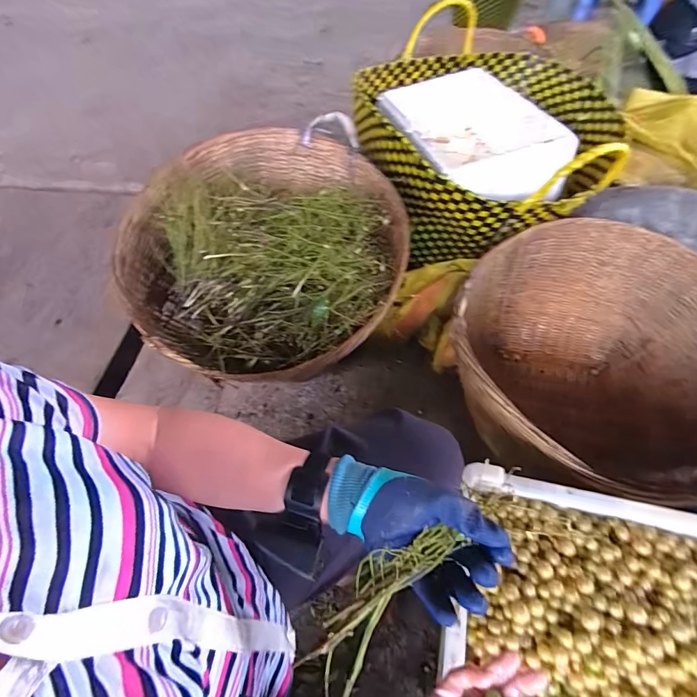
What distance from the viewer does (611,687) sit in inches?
17.59

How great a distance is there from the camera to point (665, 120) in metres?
1.183

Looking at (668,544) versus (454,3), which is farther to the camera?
(454,3)

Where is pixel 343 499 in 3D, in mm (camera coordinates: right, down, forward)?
(-4, 136, 363)

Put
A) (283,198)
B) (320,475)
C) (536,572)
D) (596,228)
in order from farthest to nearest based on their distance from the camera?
(596,228) > (283,198) > (536,572) > (320,475)

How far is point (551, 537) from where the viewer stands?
546 millimetres

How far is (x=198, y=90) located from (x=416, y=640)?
2.428 m

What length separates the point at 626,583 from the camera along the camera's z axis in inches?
19.64

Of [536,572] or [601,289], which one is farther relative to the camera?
[601,289]

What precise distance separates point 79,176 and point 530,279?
1.493 m

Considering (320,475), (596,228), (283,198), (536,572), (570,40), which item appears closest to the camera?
(320,475)

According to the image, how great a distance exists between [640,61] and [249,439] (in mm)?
1988

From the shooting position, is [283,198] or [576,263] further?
[576,263]

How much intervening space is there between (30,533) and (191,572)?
11.7 cm

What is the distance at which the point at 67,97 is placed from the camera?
1.941 metres

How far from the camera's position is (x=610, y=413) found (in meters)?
0.954

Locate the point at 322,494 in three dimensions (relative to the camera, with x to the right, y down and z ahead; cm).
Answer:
(-2.4, 13.3, 36.7)

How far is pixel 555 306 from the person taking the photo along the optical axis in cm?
104.7

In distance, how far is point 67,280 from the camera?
46.63 inches

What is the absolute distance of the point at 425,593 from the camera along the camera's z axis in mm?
334

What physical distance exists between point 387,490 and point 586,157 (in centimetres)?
70.7

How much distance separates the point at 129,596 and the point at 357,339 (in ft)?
1.895

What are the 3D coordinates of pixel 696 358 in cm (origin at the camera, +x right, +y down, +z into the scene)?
(76.3, 2.2, 88.6)
